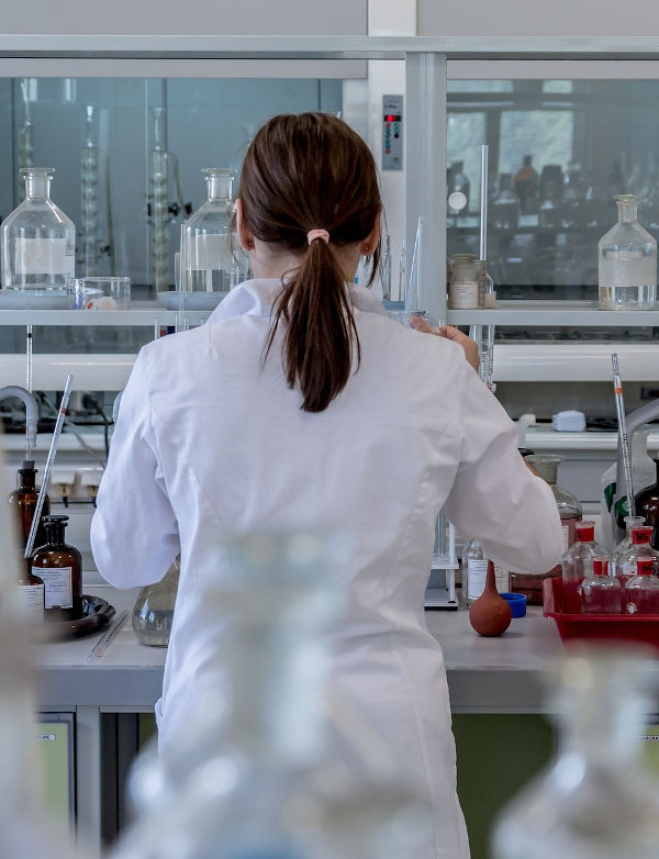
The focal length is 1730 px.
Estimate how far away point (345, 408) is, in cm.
217.7
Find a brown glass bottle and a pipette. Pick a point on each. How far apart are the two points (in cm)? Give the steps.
Brown glass bottle: at (59, 572), depth ≈ 276.5 cm
Pipette: at (48, 464), depth ≈ 284.6 cm
Offset across the image ≈ 17.5 cm
Depth offset = 284.6 - 276.5 = 8.1 cm
Total distance = √(offset across the image² + depth offset²) = √(17.5² + 8.1²) = 19.3 cm
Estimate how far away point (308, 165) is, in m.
2.207
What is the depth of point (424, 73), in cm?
295.8
